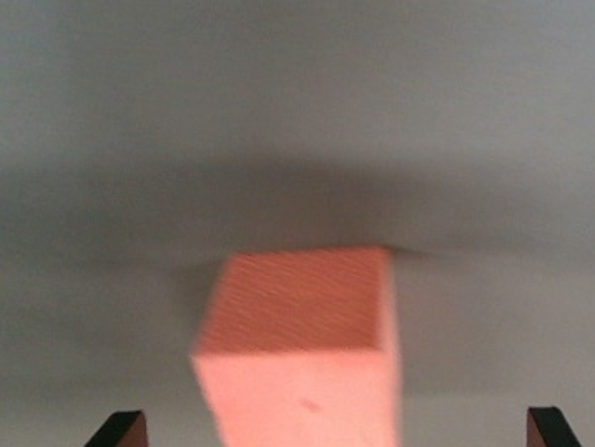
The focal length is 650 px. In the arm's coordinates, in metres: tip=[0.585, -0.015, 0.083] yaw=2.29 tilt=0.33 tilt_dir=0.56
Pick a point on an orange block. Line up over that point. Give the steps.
Orange block: at (298, 343)
Going straight down, the gripper lands at: (359, 267)
Offset right in the picture ~ -0.017 m
Offset up in the picture ~ -0.008 m
Picture right, in the arm's axes = (cos(yaw), sin(yaw)) = (cos(2.29), sin(2.29)) = (-0.659, 0.752)
Picture up, in the arm's axes = (-sin(yaw), cos(yaw)) = (-0.752, -0.659)
Move = offset right * picture right + offset up * picture up = -0.017 * (-0.659, 0.752) + (-0.008) * (-0.752, -0.659) = (0.017, -0.008) m
Goal = tip + move = (0.585, -0.015) + (0.017, -0.008) = (0.602, -0.023) m
Length of the move = sqrt(0.017**2 + (-0.008)**2) = 0.019 m
Lined up before the move (within 0.02 m)? 0.019 < 0.02, so yes
